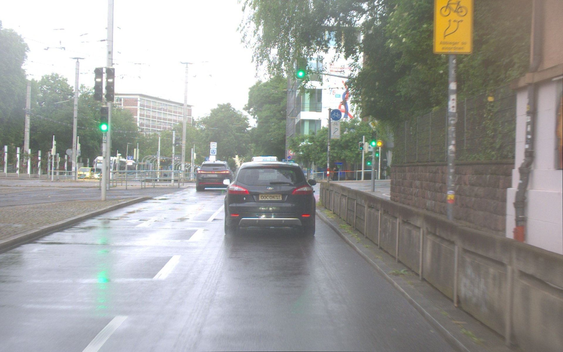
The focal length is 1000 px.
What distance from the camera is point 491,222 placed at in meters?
18.4

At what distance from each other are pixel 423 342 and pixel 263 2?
23.8m

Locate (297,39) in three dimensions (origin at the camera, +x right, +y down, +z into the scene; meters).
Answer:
(0.55, -4.17, 31.63)

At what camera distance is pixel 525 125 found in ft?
52.2

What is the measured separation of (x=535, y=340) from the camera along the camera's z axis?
700 centimetres

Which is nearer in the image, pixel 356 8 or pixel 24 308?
pixel 24 308

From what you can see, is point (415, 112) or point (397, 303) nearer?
point (397, 303)

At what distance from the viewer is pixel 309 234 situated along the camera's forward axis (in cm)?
1891

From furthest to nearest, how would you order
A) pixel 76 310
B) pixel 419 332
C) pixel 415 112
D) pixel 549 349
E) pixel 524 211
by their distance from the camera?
pixel 415 112 > pixel 524 211 > pixel 76 310 > pixel 419 332 > pixel 549 349

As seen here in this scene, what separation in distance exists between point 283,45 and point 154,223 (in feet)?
32.5

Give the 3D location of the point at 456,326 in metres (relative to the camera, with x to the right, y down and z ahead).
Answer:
(1.58, 1.37, 8.99)

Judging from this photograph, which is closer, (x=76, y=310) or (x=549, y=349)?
(x=549, y=349)

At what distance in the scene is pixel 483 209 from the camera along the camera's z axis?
62.9 ft

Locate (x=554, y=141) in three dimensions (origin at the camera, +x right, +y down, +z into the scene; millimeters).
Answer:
(3855, -434, 14113)

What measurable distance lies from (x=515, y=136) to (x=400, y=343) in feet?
30.1

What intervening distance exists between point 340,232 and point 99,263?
329 inches

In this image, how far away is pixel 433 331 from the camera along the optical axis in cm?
903

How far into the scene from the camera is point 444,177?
2446 cm

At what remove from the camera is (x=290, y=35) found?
102 ft

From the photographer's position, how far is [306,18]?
1248 inches

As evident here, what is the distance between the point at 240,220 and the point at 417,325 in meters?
9.75

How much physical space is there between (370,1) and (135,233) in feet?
41.5

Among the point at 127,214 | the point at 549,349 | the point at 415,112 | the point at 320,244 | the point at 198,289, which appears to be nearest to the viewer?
the point at 549,349
